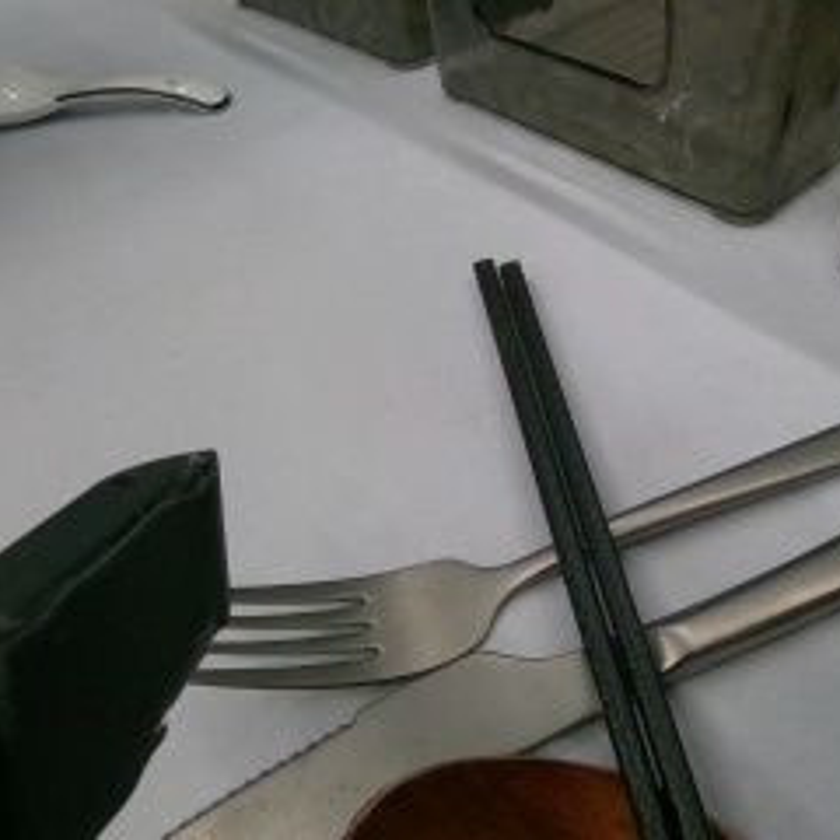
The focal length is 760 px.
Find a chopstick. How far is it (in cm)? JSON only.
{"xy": [621, 663], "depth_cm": 13.3}
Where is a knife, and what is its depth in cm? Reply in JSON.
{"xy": [491, 705], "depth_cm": 13.6}
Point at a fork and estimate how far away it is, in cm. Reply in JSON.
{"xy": [372, 628], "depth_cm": 14.9}
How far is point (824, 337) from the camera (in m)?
0.189
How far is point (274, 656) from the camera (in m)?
0.149
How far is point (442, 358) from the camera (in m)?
0.200
